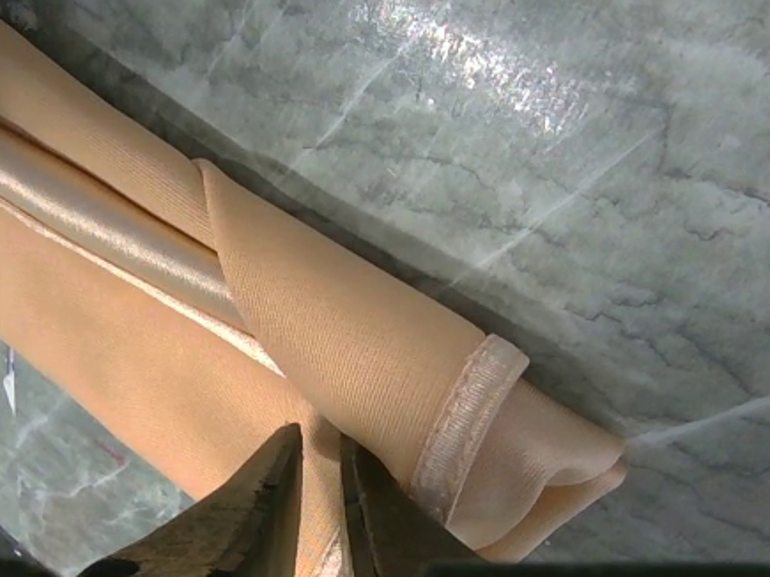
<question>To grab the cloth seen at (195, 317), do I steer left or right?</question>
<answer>left</answer>
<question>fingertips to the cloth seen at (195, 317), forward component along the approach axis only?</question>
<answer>approx. 1.9 centimetres</answer>
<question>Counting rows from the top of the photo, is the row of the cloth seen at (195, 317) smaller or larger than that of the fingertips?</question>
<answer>smaller</answer>
